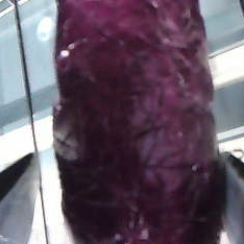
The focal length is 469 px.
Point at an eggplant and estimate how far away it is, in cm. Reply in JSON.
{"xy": [136, 85], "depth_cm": 10.8}
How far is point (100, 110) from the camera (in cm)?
10.9
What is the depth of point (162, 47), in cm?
11.2
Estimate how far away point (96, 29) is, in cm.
11.2
